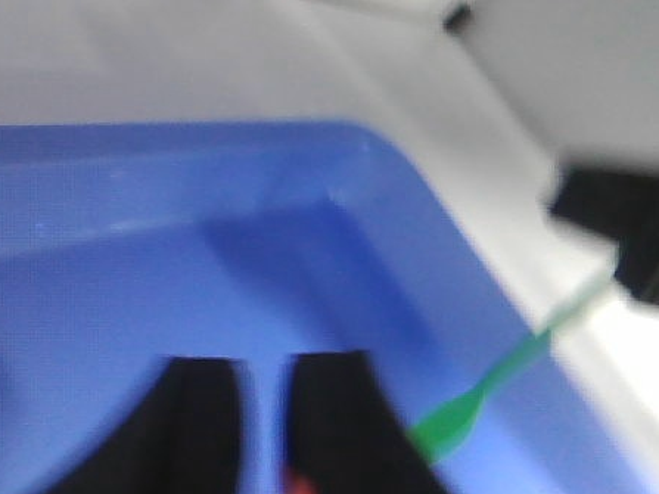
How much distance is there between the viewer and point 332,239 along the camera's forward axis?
30.7 centimetres

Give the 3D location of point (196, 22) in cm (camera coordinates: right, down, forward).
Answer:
(-6.5, -11.1, 35.1)

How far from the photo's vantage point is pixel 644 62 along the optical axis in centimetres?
51.7

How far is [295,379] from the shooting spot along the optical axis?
3.97 inches

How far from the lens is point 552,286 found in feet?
1.366

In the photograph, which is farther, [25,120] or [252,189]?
[252,189]

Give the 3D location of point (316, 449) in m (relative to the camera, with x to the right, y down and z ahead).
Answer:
(-0.002, 0.023, 0.084)

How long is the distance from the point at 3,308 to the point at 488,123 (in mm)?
386

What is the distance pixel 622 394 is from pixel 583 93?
24.6 centimetres

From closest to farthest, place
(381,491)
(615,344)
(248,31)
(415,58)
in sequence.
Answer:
(381,491) → (248,31) → (615,344) → (415,58)

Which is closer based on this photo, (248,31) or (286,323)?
(286,323)

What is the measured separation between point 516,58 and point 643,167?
0.386 m

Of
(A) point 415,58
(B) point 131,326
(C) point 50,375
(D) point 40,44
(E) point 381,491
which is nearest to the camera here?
(E) point 381,491

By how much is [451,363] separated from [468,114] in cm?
23.8

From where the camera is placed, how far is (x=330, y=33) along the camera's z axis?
0.440 meters

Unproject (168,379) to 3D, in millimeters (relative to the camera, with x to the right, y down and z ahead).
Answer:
(-23, 19, 101)

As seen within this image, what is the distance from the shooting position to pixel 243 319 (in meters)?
0.249

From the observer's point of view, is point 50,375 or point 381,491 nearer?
point 381,491

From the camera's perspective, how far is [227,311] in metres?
0.246

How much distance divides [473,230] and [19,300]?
0.262m

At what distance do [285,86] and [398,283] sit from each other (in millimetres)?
123

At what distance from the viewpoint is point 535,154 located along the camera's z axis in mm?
525

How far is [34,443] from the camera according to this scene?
180mm
